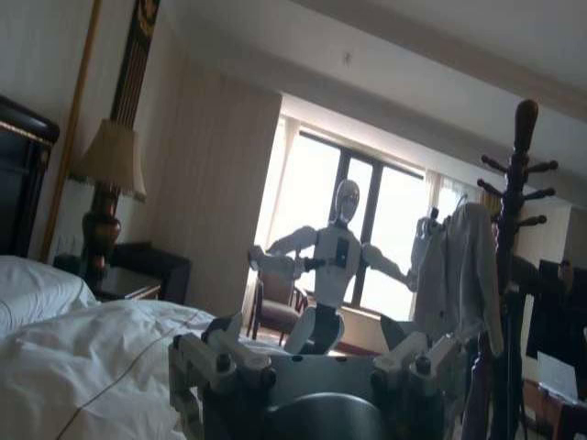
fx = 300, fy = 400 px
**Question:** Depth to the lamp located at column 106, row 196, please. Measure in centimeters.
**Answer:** Around 190.7 centimeters.

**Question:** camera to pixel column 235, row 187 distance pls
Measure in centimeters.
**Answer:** Maybe 348.3 centimeters.

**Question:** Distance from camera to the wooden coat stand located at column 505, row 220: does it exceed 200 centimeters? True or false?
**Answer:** False.

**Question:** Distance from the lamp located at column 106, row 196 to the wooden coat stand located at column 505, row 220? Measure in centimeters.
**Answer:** It comes to 226.4 centimeters.

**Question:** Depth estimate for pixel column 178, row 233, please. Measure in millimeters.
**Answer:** Estimated at 3317 millimeters.

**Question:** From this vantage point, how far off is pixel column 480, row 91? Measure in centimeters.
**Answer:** It's 284.9 centimeters away.

